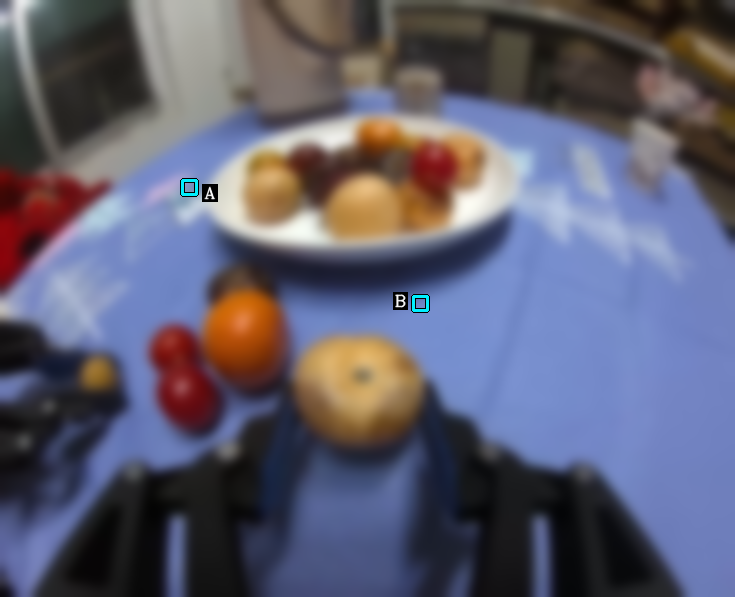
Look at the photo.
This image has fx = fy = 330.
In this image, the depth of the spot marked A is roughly 33cm.
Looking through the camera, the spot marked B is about 18cm away.
